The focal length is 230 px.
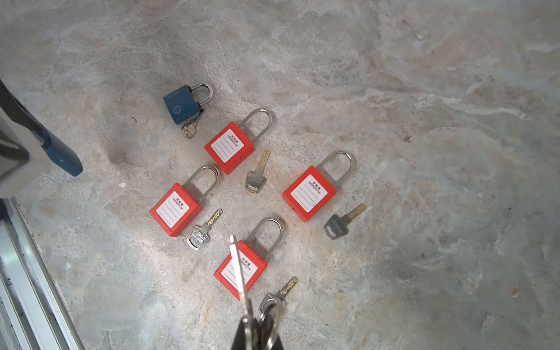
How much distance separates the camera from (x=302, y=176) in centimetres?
26.4

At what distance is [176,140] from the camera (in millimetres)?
291

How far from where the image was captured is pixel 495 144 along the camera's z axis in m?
0.299

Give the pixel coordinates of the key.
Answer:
(238, 271)

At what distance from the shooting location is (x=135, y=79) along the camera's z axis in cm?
31.3

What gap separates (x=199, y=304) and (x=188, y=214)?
9.5 cm

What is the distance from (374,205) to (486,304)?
13.8 centimetres

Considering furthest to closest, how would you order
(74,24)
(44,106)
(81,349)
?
1. (74,24)
2. (44,106)
3. (81,349)

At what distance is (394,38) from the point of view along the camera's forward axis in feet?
1.094

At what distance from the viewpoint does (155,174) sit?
27.9 cm

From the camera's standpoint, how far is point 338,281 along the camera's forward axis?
0.253 m

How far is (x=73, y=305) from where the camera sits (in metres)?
0.235

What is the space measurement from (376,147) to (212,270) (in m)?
0.233

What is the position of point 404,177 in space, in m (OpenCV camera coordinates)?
(0.138, 0.005, 0.286)

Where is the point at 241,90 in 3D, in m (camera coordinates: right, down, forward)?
(-0.054, -0.102, 0.311)

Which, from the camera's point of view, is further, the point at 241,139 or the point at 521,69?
the point at 521,69

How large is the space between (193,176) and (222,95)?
0.110m

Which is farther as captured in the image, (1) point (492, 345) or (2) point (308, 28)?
(2) point (308, 28)
